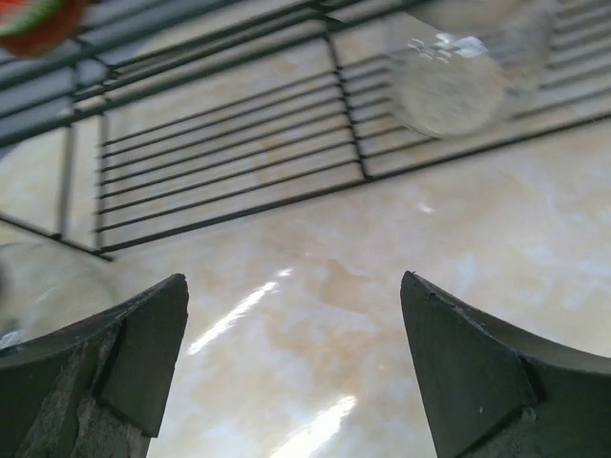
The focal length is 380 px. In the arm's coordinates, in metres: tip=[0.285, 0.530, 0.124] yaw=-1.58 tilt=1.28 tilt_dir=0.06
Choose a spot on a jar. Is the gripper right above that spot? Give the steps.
Jar: at (468, 57)
Going straight down, the gripper lands at: (336, 324)
Error right in the image ~ 0.109 m
Error up in the image ~ 0.188 m
Image right, in the arm's axes = (cos(yaw), sin(yaw)) = (cos(-1.58), sin(-1.58)) = (-0.009, -1.000)
Image up, in the arm's axes = (-sin(yaw), cos(yaw)) = (1.000, -0.009)
Move = error right * image right + error up * image up = 0.109 * (-0.009, -1.000) + 0.188 * (1.000, -0.009) = (0.187, -0.111) m
Goal = tip + move = (0.285, 0.530) + (0.187, -0.111) = (0.472, 0.419) m
Distance to move = sqrt(0.187**2 + (-0.111)**2) = 0.217 m
Lined up (within 0.02 m)? 0.217 >= 0.02, so no
